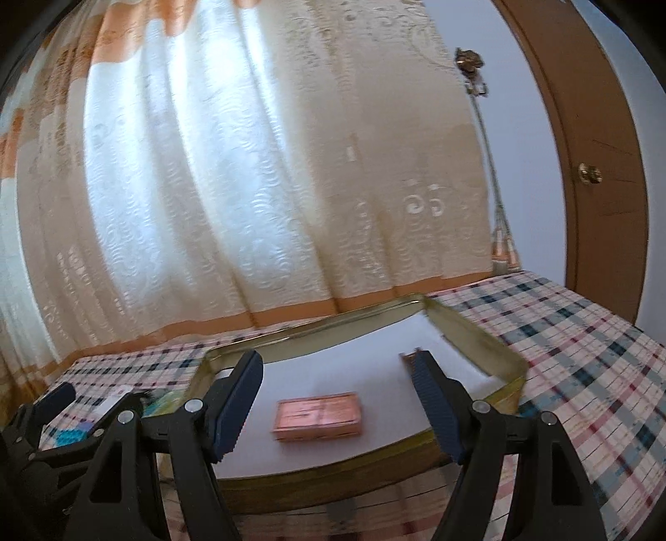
In camera coordinates, the spot at pixel <286, 151> has a depth of 35 cm.
The image puts the spot at pixel <257, 293> at a depth of 42 cm.
The camera is separated from the spot at pixel <221, 139> by 31 cm.
From the viewpoint of this photo, the spot at pixel <365, 259> is 40 cm away.
